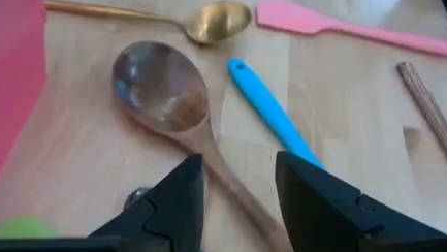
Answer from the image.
**Question:** Nearer to camera: the point at (410, 126), or the point at (132, 88)?
**Answer:** The point at (132, 88)

**Question:** From the camera's point of view, is the point at (345, 4) more than 20 centimetres away?
**Answer:** Yes

**Question:** How far does the camera sit from the wooden spoon at pixel (161, 94) (centimeters)? A rough figure will do. Write numbers in words.
**Answer:** Twenty-one centimetres

**Question:** In terms of distance from the camera, does the point at (59, 121) exceed the point at (100, 9)?
**Answer:** No

**Question:** Depth estimate for the point at (9, 3), please. In centimeters, please. A rough figure will do. Write numbers in words.
**Answer:** Eighteen centimetres

**Question:** In this picture, how far from the camera is the point at (191, 67) (centimeters)? A rough figure will do. Write numbers in words.
**Answer:** Twenty-three centimetres

